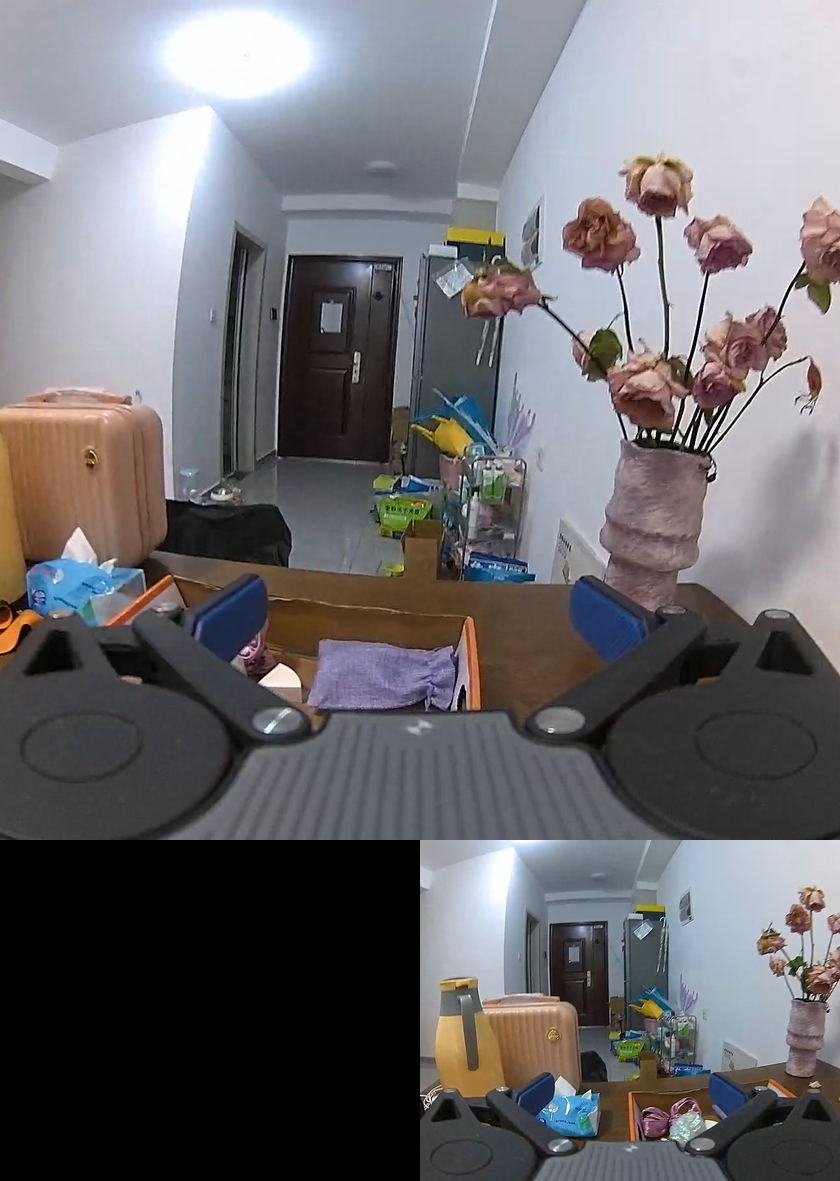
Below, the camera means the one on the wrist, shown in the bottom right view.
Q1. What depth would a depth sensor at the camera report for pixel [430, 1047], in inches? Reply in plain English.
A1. The depth at pixel [430, 1047] is 95 inches.

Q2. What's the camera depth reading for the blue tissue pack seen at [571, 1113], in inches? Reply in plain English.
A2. From the lens, the blue tissue pack seen at [571, 1113] is about 17 inches away.

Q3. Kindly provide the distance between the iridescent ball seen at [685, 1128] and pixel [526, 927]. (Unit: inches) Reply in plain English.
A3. As the crow flies, the iridescent ball seen at [685, 1128] to pixel [526, 927] is 143 inches.

